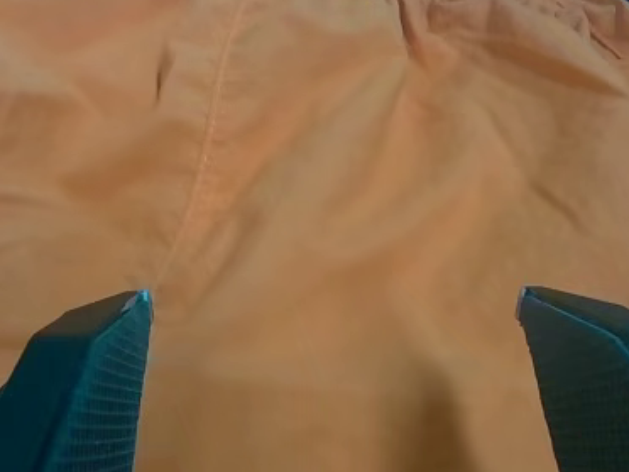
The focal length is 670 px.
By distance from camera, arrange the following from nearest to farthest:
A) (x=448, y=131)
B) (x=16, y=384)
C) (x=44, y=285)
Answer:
(x=16, y=384), (x=44, y=285), (x=448, y=131)

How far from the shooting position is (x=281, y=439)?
4.49 inches

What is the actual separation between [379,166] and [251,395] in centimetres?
7.5

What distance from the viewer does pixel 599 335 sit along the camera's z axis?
0.273 feet

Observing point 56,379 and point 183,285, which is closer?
point 56,379

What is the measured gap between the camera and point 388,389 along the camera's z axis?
0.408 feet

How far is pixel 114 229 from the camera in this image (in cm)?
14.4

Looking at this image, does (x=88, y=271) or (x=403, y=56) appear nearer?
(x=88, y=271)

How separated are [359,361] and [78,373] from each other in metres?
0.066

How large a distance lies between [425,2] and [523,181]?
0.303 feet

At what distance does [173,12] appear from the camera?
0.198 meters

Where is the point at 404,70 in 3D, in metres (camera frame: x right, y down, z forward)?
(0.027, -0.050, 0.203)

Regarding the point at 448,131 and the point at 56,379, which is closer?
the point at 56,379

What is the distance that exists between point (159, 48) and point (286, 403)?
0.114 meters

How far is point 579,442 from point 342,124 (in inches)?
4.34

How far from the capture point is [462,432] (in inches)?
4.78

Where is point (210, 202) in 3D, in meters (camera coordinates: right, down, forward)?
(-0.024, -0.008, 0.153)

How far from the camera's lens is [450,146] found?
0.578ft

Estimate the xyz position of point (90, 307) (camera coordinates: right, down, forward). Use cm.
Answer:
(-3.3, 1.1, 9.7)

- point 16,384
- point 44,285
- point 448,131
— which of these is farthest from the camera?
point 448,131

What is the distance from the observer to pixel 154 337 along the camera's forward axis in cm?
12.7

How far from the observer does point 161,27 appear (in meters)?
0.192

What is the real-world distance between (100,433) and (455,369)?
2.95 inches
